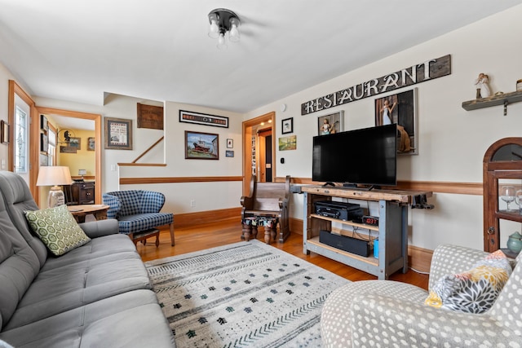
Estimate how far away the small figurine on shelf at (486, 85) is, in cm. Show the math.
Endpoints: (482, 72), (485, 97)
True size: about 19.4 cm
Apparent size = sqrt((485 - 482)^2 + (97 - 72)^2) = 25 px
Focal length: about 220 px
Distance from the camera = focal length * true size / apparent size = 220 * 19.4 / 25 = 170.7 cm
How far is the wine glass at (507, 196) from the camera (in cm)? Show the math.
Endpoints: (508, 185), (507, 210)
True size: about 17.6 cm
Apparent size = sqrt((508 - 507)^2 + (210 - 185)^2) = 25 px
Distance from the camera = focal length * true size / apparent size = 220 * 17.6 / 25 = 154.9 cm
